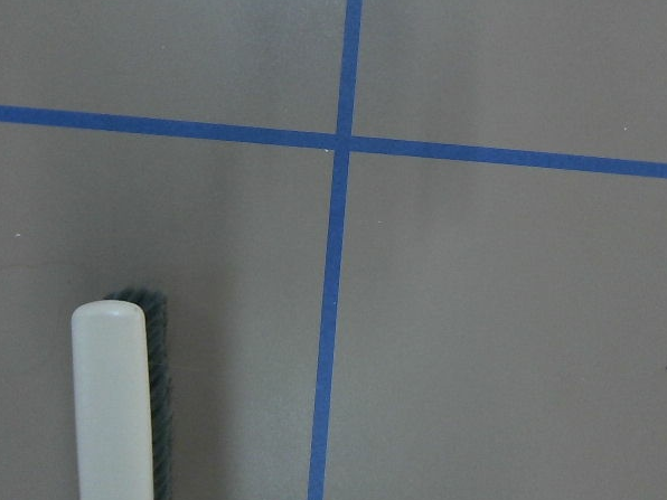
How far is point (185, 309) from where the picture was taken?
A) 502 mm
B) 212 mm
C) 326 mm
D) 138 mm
C) 326 mm
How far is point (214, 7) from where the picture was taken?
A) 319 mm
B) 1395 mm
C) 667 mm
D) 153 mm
A) 319 mm
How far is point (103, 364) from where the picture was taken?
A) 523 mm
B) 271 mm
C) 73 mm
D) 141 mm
B) 271 mm
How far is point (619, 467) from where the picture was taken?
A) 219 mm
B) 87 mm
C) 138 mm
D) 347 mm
D) 347 mm
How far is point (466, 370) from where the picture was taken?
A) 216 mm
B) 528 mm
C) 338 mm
C) 338 mm
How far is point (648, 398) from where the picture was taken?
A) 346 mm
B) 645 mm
A) 346 mm
